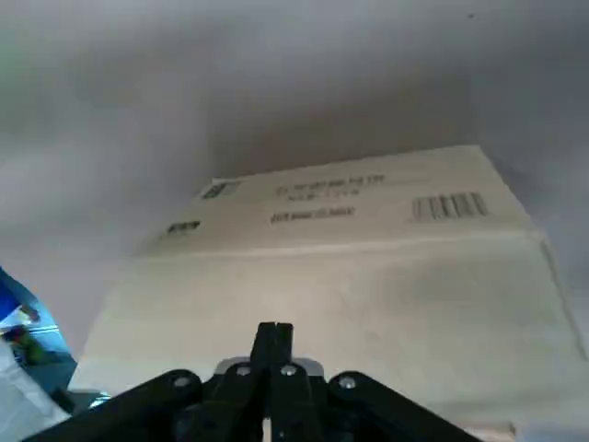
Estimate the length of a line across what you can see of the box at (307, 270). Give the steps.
Actual span: about 32.8 cm
Edge pixels: (138, 257), (559, 291)
Span in pixels = sqrt((559 - 138)^2 + (291 - 257)^2) = 422 px
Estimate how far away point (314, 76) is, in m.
0.405
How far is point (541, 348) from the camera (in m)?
0.201
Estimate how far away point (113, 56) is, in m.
0.445
